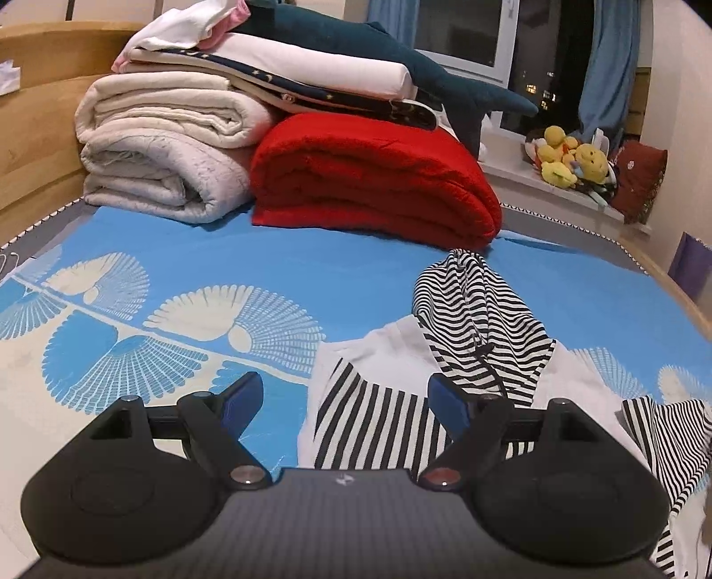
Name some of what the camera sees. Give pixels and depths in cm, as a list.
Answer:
- striped garment (378,414): 34.8 cm

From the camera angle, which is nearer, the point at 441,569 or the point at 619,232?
the point at 441,569

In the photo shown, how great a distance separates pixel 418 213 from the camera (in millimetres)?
695

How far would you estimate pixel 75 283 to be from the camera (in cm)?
45.9

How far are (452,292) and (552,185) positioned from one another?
92.2 cm

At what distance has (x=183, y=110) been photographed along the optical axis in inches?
24.93

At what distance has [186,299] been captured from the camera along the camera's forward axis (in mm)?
482

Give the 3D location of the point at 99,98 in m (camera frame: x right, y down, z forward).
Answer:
(-0.704, -0.564, 0.596)

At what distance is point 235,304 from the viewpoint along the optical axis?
0.49m

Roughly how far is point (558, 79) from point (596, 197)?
1.05 metres

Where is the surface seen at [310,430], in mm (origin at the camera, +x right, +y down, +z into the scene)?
(-38, 134, 316)

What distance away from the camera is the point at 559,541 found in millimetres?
35

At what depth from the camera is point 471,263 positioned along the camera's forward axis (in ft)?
1.94

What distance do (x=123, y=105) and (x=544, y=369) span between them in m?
1.11

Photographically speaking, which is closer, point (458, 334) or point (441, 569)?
point (441, 569)

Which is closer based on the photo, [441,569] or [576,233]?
[441,569]

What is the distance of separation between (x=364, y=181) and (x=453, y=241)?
0.25 metres

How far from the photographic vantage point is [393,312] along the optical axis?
20.39 inches
